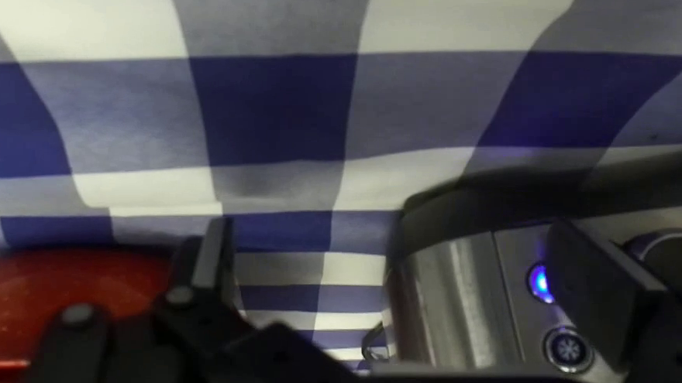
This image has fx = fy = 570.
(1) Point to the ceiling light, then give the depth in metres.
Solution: I can't see the ceiling light here.
(2) Can you measure the small blue light at (x=541, y=282) to the spot at (x=549, y=98)? Round it.
Solution: A straight line from the small blue light at (x=541, y=282) to the spot at (x=549, y=98) would be 0.05 m long.
(3) depth of the spot at (x=270, y=357)
Round it.
Solution: Seen from the camera, the spot at (x=270, y=357) lies at a depth of 0.09 m.
